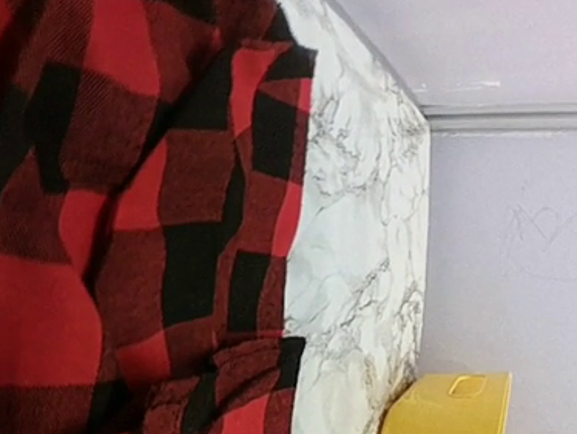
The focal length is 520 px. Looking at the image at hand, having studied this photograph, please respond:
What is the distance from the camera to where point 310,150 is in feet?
1.050

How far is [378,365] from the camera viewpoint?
1.526ft

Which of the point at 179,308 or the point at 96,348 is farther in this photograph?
the point at 179,308

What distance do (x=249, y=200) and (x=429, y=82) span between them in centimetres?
41.0

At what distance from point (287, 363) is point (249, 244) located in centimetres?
6.0

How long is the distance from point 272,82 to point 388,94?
0.844 feet

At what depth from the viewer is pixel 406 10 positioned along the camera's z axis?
404 mm

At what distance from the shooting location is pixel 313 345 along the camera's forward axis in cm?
33.1

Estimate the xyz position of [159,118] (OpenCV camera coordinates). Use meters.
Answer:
(-0.045, -0.035, 0.176)

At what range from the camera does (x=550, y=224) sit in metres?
0.634

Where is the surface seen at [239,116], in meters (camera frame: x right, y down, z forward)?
(-0.021, -0.044, 0.224)

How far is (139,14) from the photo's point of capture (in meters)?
0.165

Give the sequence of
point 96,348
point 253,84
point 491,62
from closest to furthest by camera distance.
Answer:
point 96,348 → point 253,84 → point 491,62

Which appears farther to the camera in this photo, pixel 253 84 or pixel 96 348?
pixel 253 84

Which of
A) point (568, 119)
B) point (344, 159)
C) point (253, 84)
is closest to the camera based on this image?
point (253, 84)

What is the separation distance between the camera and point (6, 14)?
0.099 metres

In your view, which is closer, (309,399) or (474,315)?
(309,399)

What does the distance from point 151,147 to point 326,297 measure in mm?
205

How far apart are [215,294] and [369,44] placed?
29.8cm

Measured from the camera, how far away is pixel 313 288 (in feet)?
1.081

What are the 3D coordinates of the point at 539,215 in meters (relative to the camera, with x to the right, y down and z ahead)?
(0.335, -0.002, 0.641)

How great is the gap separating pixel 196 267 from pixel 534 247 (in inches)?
22.41

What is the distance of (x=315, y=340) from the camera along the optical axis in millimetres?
334
